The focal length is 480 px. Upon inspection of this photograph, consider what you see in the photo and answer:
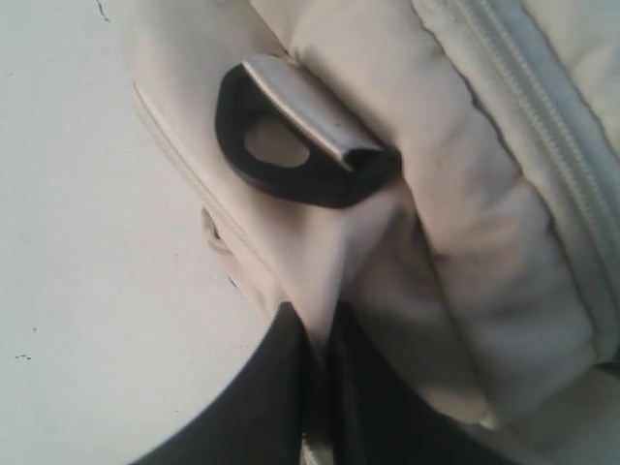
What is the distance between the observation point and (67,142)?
29.2 centimetres

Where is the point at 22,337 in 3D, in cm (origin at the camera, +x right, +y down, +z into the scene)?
(-15.9, 7.0, 26.8)

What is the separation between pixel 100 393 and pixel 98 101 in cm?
17.2

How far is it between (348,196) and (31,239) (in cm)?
23.9

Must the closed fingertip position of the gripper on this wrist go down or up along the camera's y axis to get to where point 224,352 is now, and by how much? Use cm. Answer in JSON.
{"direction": "down", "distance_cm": 4.7}

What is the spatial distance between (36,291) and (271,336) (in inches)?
9.06

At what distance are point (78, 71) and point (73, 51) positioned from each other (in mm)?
14

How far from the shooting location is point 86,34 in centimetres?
30.6

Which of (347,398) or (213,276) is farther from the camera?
(213,276)

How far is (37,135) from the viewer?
29.2 cm

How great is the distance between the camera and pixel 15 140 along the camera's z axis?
291mm

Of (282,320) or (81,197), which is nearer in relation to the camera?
(282,320)

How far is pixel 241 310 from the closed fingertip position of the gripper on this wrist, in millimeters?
159

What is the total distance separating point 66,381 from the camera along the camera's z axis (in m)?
0.263

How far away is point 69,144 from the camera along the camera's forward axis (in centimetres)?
29.1

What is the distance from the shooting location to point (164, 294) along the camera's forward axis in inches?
10.74

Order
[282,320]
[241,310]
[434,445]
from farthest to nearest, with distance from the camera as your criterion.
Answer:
[241,310] → [282,320] → [434,445]

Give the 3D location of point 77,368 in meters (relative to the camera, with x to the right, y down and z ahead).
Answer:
(-0.126, 0.087, 0.264)

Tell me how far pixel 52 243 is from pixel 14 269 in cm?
2.5

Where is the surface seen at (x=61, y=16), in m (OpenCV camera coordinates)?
(-0.158, -0.124, 0.308)

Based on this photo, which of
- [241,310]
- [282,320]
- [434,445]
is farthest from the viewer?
[241,310]

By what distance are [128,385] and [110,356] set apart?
1.9 centimetres

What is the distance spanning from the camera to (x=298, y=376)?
3.25 inches

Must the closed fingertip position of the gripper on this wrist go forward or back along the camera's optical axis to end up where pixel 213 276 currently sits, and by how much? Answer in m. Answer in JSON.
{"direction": "forward", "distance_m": 0.155}

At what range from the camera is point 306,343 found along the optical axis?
97mm

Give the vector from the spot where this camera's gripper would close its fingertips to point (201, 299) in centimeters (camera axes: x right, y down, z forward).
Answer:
(-6.2, 1.9, 15.3)

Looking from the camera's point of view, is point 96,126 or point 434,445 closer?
point 434,445
